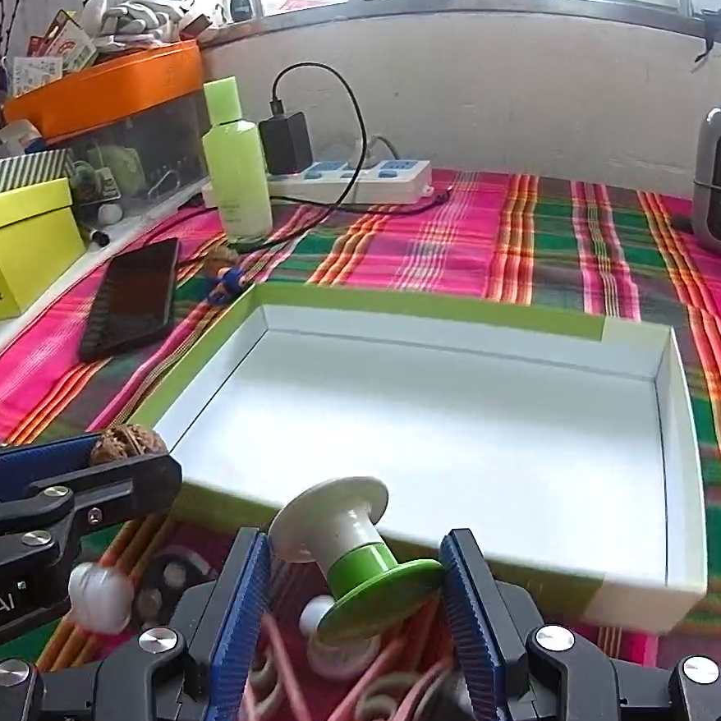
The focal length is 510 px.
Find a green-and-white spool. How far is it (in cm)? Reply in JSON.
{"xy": [354, 548], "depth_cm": 11.3}
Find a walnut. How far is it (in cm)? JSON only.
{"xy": [128, 441], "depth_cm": 15.8}
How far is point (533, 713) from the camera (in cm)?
6.4
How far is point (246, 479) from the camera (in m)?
0.23
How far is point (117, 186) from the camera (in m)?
0.57
